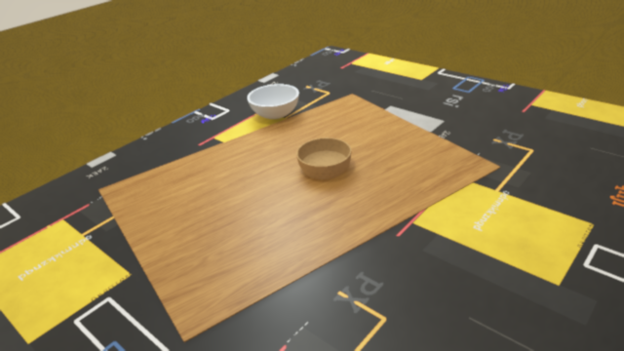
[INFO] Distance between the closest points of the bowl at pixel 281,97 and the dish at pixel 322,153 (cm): 12 centimeters
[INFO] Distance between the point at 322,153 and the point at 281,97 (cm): 21 centimeters
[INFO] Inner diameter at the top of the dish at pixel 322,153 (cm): 8 centimeters
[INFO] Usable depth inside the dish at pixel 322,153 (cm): 2 centimeters
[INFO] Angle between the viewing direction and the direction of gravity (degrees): 56 deg
